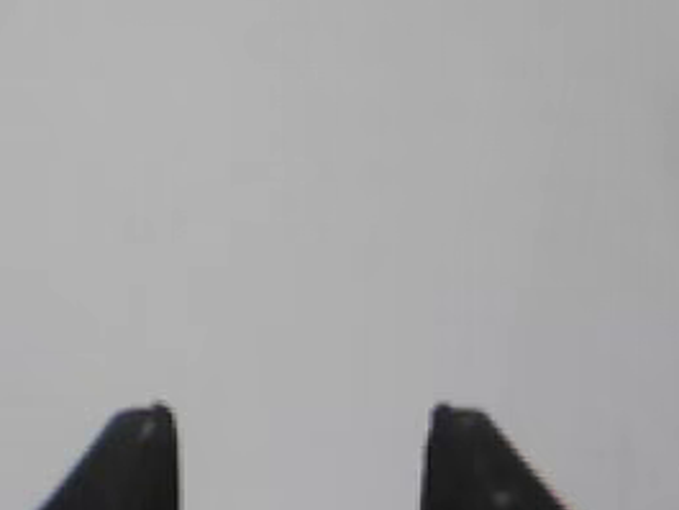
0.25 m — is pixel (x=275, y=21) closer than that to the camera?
no
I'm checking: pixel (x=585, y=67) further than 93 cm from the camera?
no
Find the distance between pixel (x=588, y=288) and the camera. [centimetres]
approx. 42.2 cm
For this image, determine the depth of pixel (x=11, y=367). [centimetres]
approx. 41.6 cm
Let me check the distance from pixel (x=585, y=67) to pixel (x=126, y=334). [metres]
approx. 0.203 m
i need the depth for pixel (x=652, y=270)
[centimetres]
approx. 42.7 cm
